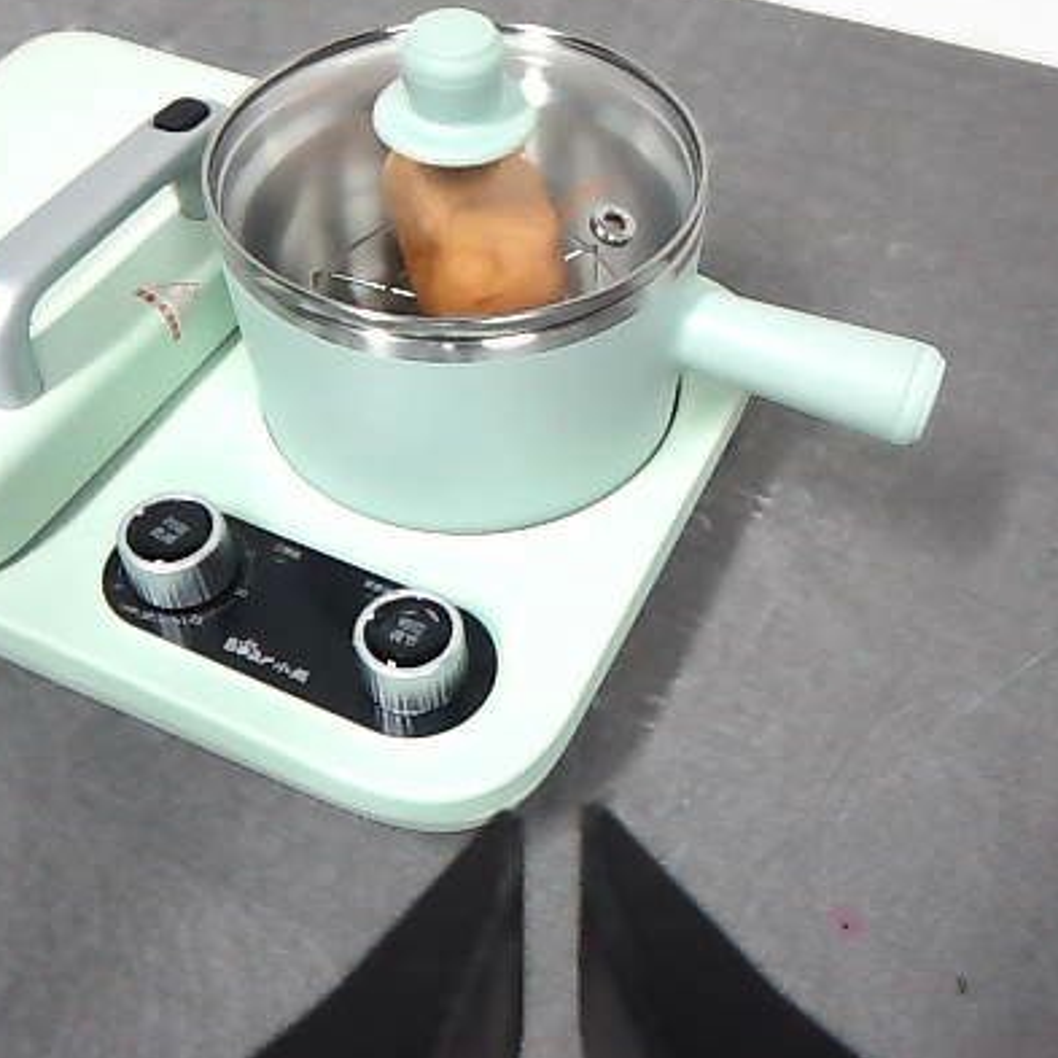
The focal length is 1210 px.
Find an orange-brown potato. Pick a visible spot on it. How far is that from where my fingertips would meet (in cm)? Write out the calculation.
Where the fingertips would meet: pixel (556, 849), depth ≈ 12.3 cm
Orange-brown potato: pixel (480, 227), depth ≈ 37.3 cm
Ahead = object depth - fingertip depth = 37.3 - 12.3 = 25.0 cm
Right of the fingertips ≈ -2.1 cm
Down from the fingertips ≈ -13.2 cm
Total distance = √(ahead² + right² + down²) = √(25.0² + (-2.1)² + (-13.2)²) = 28.3 cm
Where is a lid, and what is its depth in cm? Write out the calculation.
Pixel: (450, 90)
Edges: (231, 259), (691, 116)
Span in pixels = √((691 - 231)² + (259 - 116)²) = 482 px
Physical span ≈ 15.1 cm
Depth = focal length × physical span / span in pixels = 1210 × 15.1 / 482 = 37.9 cm
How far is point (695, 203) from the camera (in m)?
0.366
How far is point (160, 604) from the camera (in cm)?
37.7
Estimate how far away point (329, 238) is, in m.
0.416
